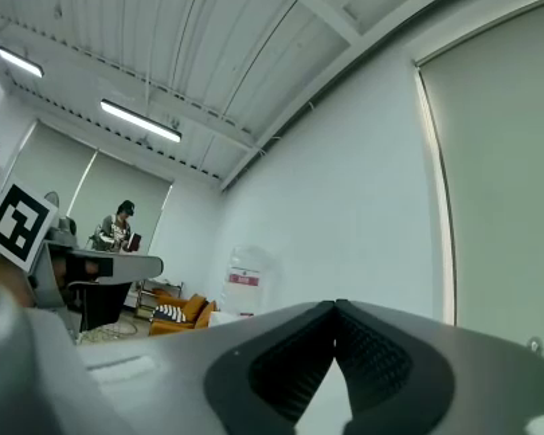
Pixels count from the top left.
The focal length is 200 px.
Depth-wise, the spot at x=194, y=51 exceeds the spot at x=341, y=112 by 0.40 metres.
The distance separating the spot at x=410, y=70 and the spot at x=499, y=325 is roughly 1.34 metres.
The distance from the camera to the spot at x=410, y=70 comes out to 0.82 metres.
The spot at x=499, y=325 is at a depth of 0.33 metres.
